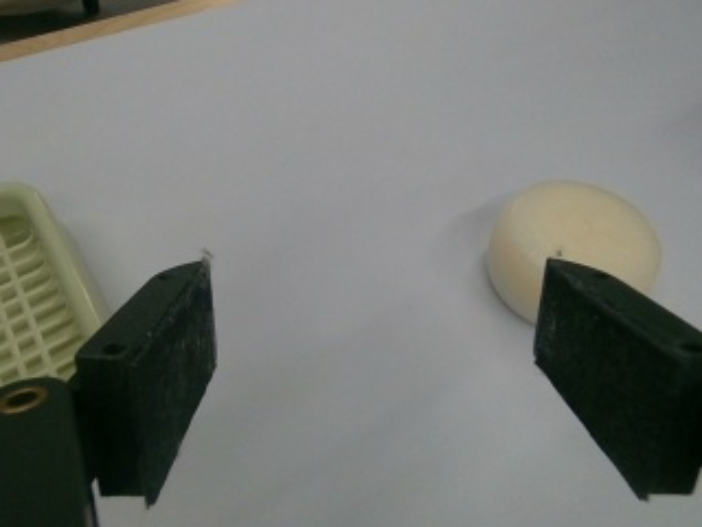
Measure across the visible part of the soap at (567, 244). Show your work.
Real span ≈ 6.8 cm
Opposite edges: (486, 265), (647, 224)
Apparent span = √((647 - 486)² + (265 - 224)²) = 166 px
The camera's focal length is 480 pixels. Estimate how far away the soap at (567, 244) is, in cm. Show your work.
Depth = focal length × real span / apparent span = 480 × 6.8 / 166 = 19.7 cm
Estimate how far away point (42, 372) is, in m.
0.175
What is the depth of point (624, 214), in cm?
20.1
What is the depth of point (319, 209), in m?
0.249
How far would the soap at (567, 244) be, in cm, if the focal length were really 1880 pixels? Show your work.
Depth = focal length × real span / apparent span = 1880 × 6.8 / 166 = 77.0 cm
